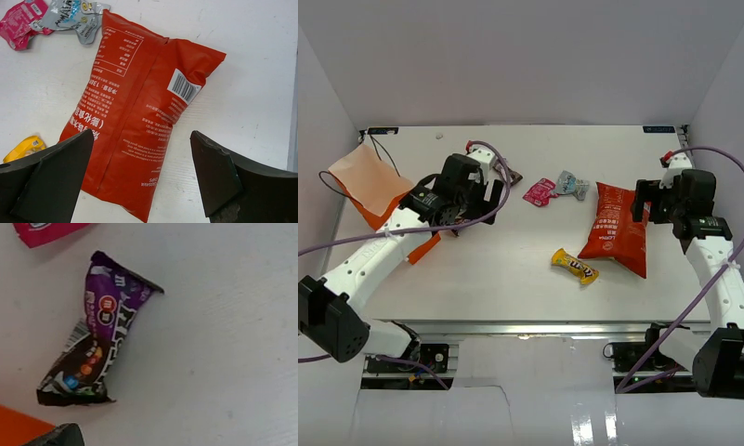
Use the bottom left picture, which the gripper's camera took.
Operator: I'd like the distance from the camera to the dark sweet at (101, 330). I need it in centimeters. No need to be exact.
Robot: around 31 centimeters
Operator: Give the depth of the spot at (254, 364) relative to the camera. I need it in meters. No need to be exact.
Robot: around 0.33 meters
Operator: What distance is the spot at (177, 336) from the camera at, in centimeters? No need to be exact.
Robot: around 34 centimeters
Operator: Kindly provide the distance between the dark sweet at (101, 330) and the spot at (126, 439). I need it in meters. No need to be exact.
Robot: around 0.09 meters
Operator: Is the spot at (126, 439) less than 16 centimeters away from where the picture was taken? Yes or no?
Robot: no
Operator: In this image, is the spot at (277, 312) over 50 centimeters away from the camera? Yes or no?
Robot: no
